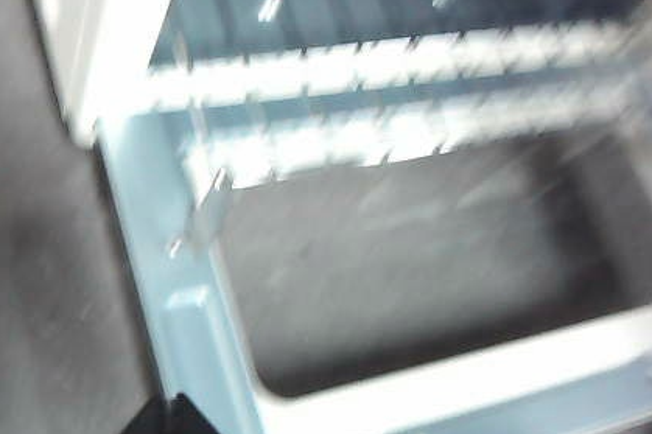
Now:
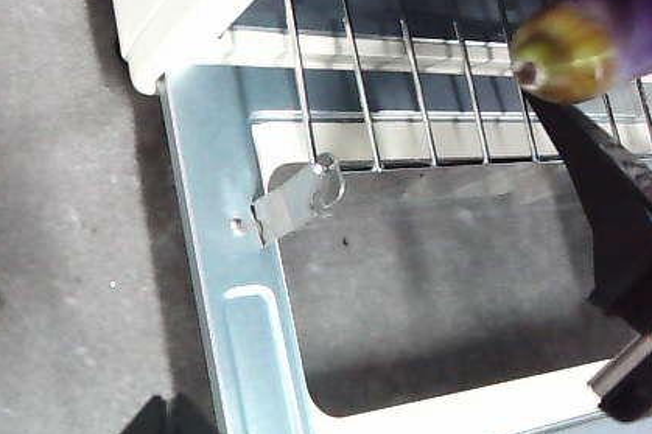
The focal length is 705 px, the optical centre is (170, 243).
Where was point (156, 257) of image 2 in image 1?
[122, 286]
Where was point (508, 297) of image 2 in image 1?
[486, 286]
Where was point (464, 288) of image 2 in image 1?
[437, 282]
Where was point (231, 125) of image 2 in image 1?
[161, 159]
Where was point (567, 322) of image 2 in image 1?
[556, 303]
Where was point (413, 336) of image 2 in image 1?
[386, 332]
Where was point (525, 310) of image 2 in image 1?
[507, 296]
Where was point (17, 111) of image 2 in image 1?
out of view
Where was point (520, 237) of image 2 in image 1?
[494, 227]
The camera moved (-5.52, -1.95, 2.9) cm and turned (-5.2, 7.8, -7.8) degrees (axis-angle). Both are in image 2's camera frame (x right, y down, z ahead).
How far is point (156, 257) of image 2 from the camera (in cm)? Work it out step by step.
Same point in image 1: (122, 286)
Lens distortion: small
Corrected for the turn = (122, 286) rotated by (5.2, -7.8, 7.8) degrees = (23, 209)
Shift in x = 23 - 156 = -133 px
Pixels from centre = 23 - 170 = -147 px
Depth = (focal length * move right - pixels from centre * move ahead) / shift = (705 * (-5.52) - (-147) * 2.9) / (-133) = (-3891.6 - (-426.3)) / (-133) = -3465.3 / (-133) = 26.1 cm
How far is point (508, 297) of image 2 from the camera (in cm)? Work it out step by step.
Same point in image 1: (486, 286)
Lens distortion: small
Corrected for the turn = (486, 286) rotated by (5.2, -7.8, 7.8) degrees = (372, 255)
Shift in x = 372 - 508 = -136 px
Pixels from centre = 372 - 170 = 202 px
Depth = (focal length * move right - pixels from centre * move ahead) / shift = (705 * (-5.52) - 202 * 2.9) / (-136) = (-3891.6 - 585.8) / (-136) = -4477.4 / (-136) = 32.9 cm
